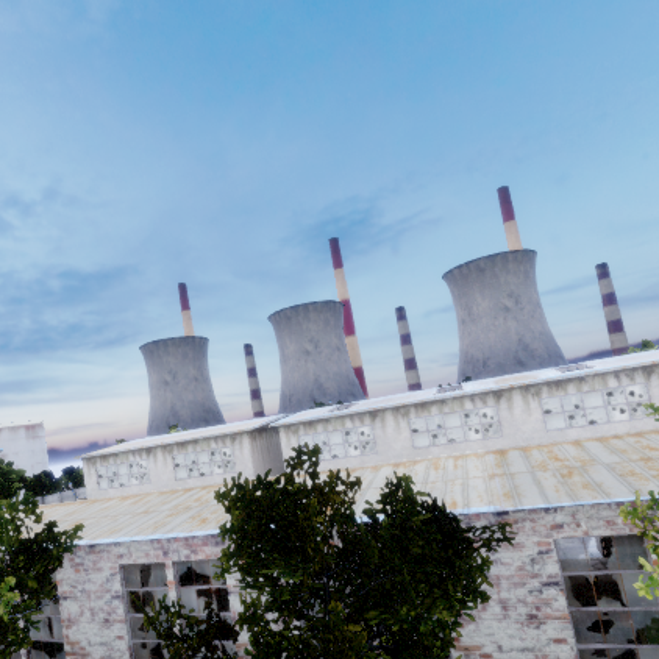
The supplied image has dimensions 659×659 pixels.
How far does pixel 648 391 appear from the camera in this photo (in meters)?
31.2

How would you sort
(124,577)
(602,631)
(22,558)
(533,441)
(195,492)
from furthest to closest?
(533,441)
(195,492)
(602,631)
(124,577)
(22,558)

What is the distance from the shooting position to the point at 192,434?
40.6m

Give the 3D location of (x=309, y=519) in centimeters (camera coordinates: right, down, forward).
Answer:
(-35, 321, 790)

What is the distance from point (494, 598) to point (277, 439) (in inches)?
1285

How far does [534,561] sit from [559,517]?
1.13 meters

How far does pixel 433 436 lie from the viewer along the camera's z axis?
162ft

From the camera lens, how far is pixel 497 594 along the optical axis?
1134cm

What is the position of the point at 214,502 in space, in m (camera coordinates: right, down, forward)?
(-4.13, 6.33, 16.79)

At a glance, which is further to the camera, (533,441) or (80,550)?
(533,441)

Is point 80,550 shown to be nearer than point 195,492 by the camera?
Yes

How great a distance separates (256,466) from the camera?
3742cm

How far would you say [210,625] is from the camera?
23.5ft

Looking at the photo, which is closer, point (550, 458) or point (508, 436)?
point (550, 458)

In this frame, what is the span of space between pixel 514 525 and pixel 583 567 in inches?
491

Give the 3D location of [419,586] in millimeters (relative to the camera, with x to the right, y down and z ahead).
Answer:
(1345, 4019, 7438)

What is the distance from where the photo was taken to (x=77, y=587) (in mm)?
14227

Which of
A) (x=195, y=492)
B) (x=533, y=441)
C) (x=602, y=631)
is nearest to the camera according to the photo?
(x=602, y=631)

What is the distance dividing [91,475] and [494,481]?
37.8 metres

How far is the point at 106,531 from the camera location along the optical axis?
15.2 meters

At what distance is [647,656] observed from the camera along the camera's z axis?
11389 mm

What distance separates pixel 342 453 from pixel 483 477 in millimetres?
37911

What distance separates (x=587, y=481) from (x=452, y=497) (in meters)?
3.11
